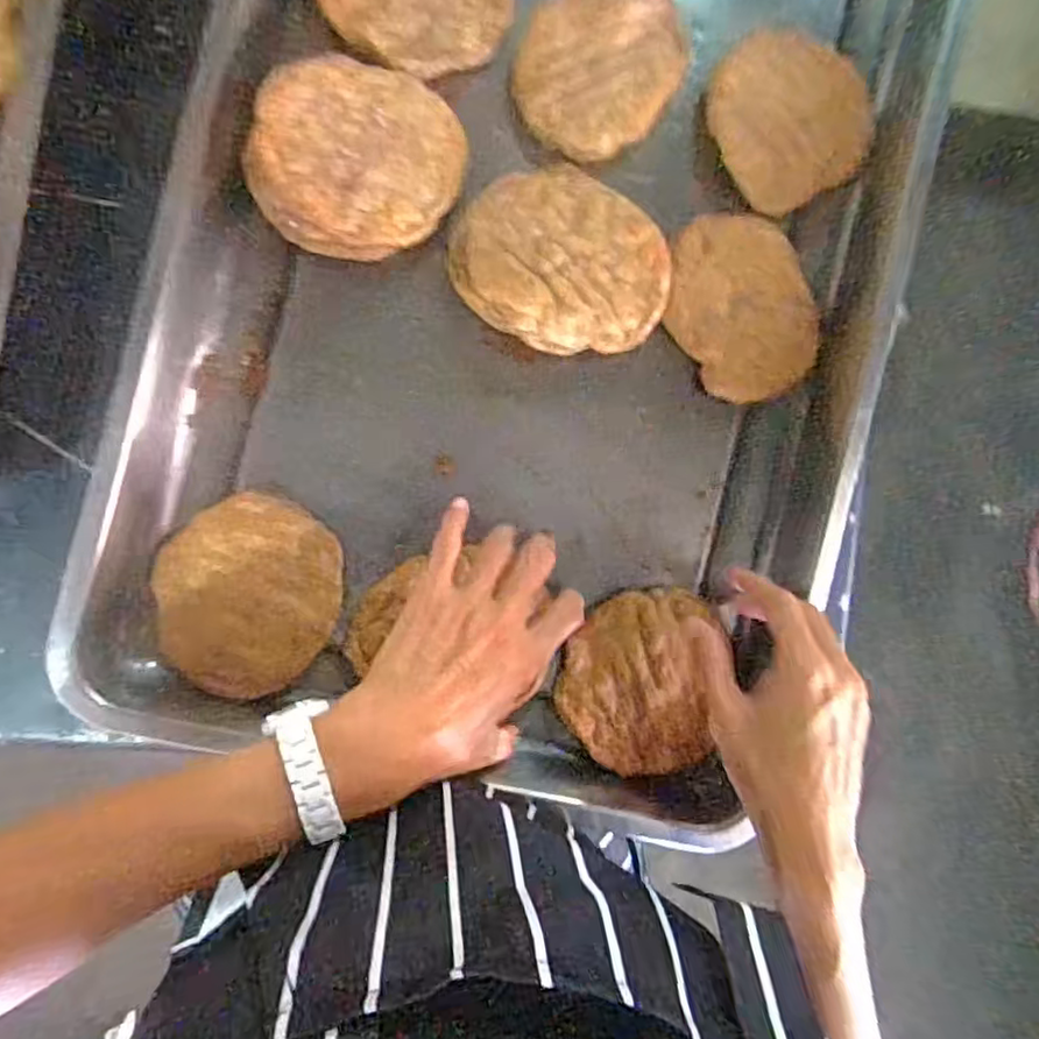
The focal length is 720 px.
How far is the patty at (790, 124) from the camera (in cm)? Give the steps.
Endpoints: (746, 36), (832, 189)
Actual size: about 10.6 cm
Apparent size = sqrt((832 - 746)^2 + (189 - 36)^2) = 176 px
Distance = focal length * actual size / apparent size = 720 * 10.6 / 176 = 43.4 cm
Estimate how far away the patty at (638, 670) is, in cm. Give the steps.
Endpoints: (638, 588), (638, 777)
Actual size: about 11.1 cm
Apparent size = 777 - 588 = 189 px
Distance = focal length * actual size / apparent size = 720 * 11.1 / 189 = 42.3 cm
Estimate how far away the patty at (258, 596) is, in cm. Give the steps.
Endpoints: (246, 491), (246, 700)
Actual size: about 11.6 cm
Apparent size = 700 - 491 = 209 px
Distance = focal length * actual size / apparent size = 720 * 11.6 / 209 = 40.0 cm
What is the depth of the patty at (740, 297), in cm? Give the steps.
Endpoints: (740, 214), (740, 404)
Actual size: about 11.5 cm
Apparent size = 404 - 214 = 190 px
Distance = focal length * actual size / apparent size = 720 * 11.5 / 190 = 43.6 cm
